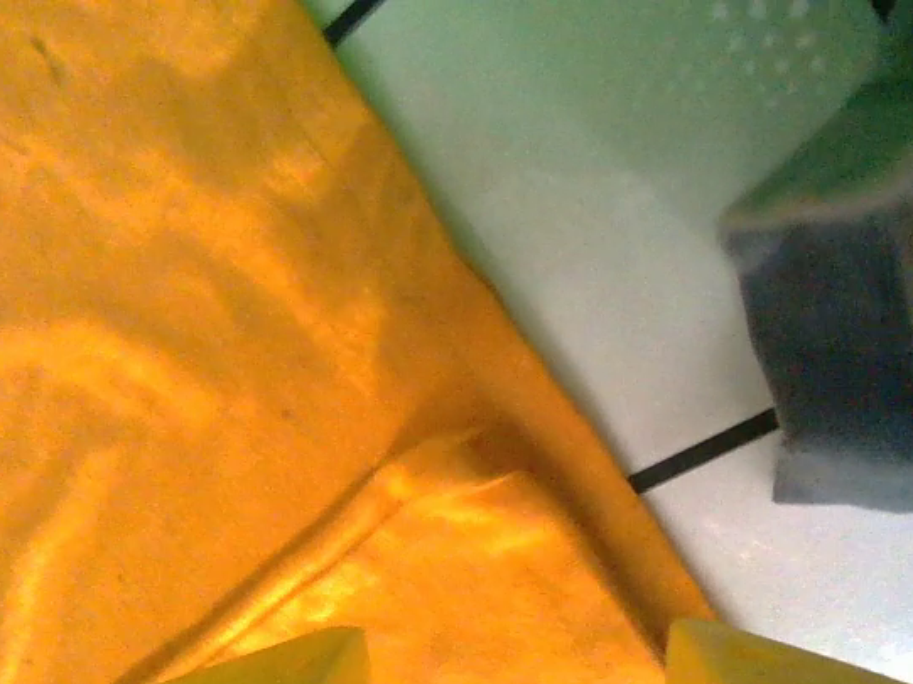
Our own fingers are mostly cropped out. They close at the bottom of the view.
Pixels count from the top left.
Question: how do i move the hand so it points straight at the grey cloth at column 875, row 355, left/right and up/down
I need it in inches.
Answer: Right: 2.2 in and up: 1.4 in.

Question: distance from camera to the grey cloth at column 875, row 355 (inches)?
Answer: Around 4.1 in.

